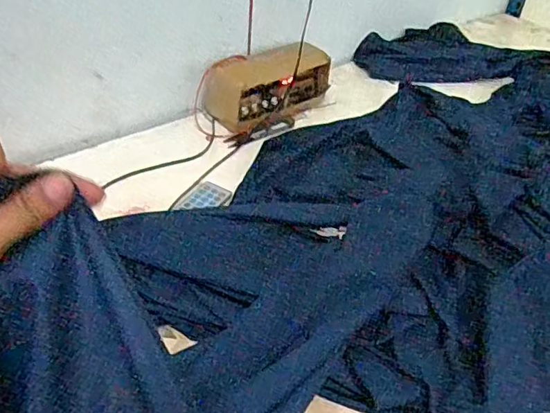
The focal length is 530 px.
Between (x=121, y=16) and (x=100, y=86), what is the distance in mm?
91

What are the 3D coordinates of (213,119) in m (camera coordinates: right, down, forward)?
(-0.089, -0.125, 0.764)

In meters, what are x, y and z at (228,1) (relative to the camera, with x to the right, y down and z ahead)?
(-0.063, -0.281, 0.724)

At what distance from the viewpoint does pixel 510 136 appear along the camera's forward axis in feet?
2.425

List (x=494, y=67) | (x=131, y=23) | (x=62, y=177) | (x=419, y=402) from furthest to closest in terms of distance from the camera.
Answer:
1. (x=494, y=67)
2. (x=131, y=23)
3. (x=419, y=402)
4. (x=62, y=177)

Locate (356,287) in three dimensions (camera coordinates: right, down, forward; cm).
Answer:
(7.6, 7.6, 49.6)

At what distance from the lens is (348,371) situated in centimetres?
44.6

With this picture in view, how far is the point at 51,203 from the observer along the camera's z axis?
26.7 cm

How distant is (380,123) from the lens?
75.4 centimetres

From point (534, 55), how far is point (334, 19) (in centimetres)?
38.7

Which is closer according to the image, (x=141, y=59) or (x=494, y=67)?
(x=141, y=59)

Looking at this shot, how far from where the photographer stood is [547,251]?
0.530 meters

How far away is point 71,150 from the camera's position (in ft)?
2.272

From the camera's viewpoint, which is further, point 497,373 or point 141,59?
point 141,59

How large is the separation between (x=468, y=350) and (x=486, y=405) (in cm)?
4.7

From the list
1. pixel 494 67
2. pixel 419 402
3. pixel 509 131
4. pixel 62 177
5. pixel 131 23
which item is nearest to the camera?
pixel 62 177

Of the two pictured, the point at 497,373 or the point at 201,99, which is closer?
the point at 497,373

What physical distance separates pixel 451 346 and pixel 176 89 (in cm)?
49.5

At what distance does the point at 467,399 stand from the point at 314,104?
49.8 centimetres

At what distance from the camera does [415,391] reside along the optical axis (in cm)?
44.9

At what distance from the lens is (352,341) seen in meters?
0.460

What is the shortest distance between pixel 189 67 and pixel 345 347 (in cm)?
46.0

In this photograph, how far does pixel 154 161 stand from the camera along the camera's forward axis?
68.6cm
